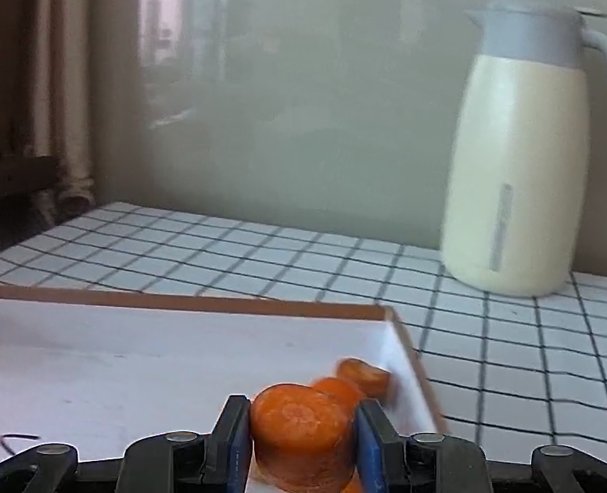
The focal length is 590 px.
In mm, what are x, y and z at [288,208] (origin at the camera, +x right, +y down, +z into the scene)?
(-18, -45, 709)

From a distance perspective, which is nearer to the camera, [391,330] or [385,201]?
[391,330]

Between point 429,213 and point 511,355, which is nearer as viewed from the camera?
point 511,355

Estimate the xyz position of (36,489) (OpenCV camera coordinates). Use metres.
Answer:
(-0.041, 0.037, 0.077)

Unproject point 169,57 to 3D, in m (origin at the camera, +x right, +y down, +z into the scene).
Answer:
(-0.170, -0.241, 0.704)

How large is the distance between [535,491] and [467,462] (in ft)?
0.043

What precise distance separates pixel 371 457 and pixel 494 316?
399 mm

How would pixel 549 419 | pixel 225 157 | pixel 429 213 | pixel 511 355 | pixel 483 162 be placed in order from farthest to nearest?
pixel 225 157, pixel 429 213, pixel 483 162, pixel 511 355, pixel 549 419

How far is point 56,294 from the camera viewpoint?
0.364 metres

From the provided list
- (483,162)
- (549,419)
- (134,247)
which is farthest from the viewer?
(134,247)

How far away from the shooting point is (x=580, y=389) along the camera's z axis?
1.200 feet

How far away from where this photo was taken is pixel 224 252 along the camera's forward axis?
1.920ft

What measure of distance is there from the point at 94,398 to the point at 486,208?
1.172 feet

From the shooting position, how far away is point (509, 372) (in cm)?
38.9

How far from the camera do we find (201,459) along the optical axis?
10.3cm

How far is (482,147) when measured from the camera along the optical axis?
49.6cm

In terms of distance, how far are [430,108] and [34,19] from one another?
0.514 metres

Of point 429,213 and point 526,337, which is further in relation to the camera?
point 429,213

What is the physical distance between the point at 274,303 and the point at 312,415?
9.28 inches

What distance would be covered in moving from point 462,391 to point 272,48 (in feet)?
1.526

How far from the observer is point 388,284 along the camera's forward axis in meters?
0.530

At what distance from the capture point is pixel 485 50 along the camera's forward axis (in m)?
0.492

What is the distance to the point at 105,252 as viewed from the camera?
0.564 metres
